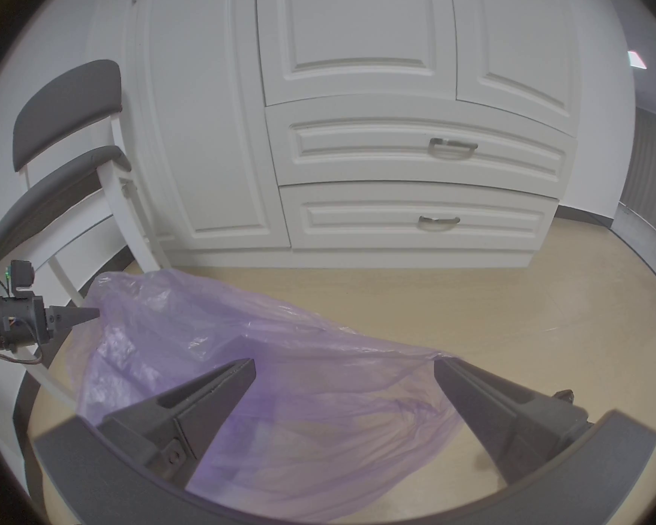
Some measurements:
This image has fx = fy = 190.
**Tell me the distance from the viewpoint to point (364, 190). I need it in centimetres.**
43.1

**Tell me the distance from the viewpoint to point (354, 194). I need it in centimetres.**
44.0

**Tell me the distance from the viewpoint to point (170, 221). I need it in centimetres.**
55.9

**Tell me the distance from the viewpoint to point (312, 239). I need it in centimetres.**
53.3

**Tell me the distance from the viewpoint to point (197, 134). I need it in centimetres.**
38.4

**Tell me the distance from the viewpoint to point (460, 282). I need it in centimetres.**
48.7

